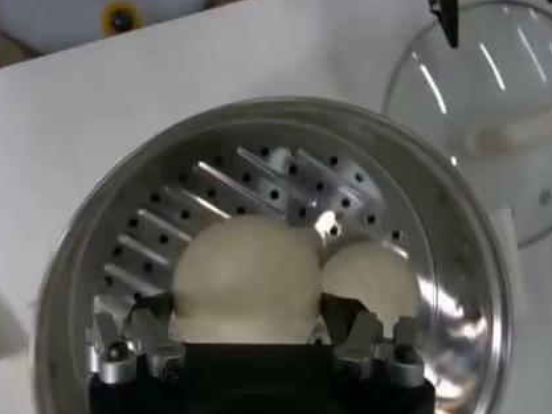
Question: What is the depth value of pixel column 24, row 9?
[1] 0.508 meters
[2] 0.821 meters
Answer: [2]

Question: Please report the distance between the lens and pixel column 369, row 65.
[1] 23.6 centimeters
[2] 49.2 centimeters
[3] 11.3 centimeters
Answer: [2]

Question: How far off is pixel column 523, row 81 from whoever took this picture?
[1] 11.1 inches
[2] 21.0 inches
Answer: [2]

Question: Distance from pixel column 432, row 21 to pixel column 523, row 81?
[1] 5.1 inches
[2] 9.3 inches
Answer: [1]

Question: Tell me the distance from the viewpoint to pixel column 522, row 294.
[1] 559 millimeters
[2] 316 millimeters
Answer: [1]

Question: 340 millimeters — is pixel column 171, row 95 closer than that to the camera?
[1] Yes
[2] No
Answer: [2]

